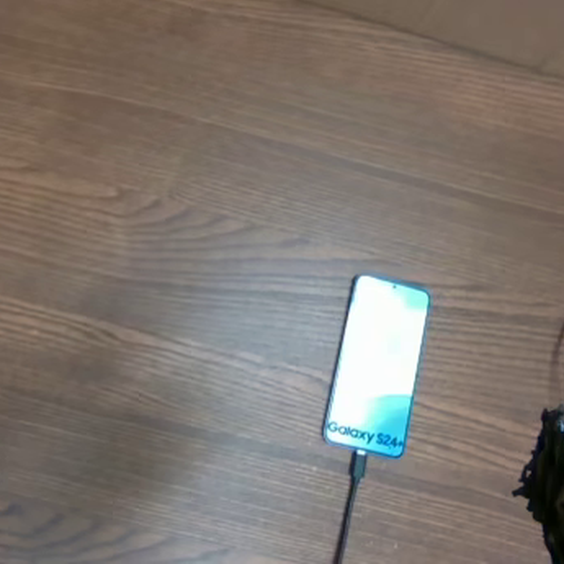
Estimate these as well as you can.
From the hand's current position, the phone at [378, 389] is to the right.
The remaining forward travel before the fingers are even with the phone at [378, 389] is 0.317m.
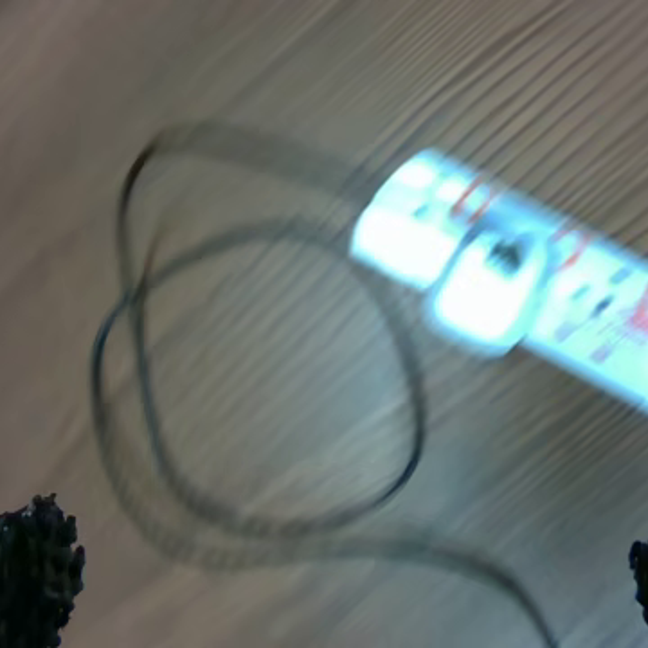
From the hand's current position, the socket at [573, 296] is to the right.
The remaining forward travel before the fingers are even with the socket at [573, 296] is 0.209m.
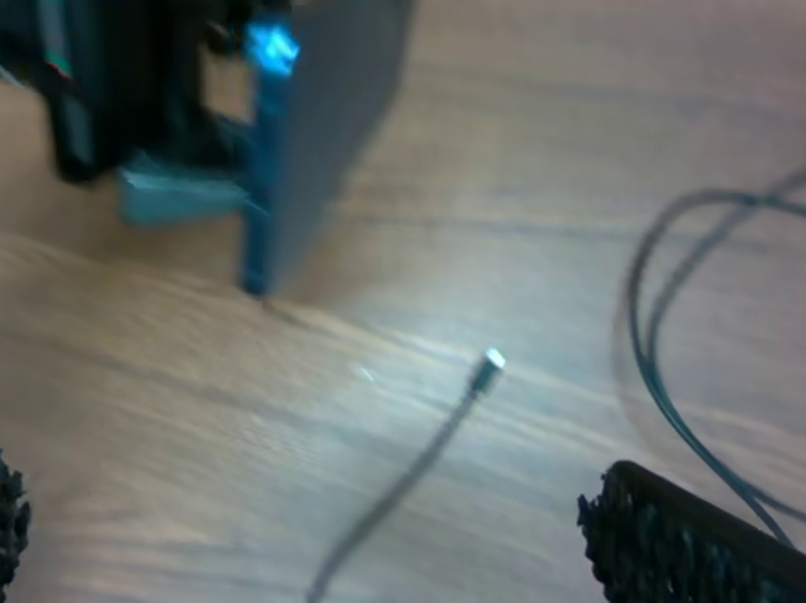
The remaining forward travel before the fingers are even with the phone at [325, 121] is 0.093m.
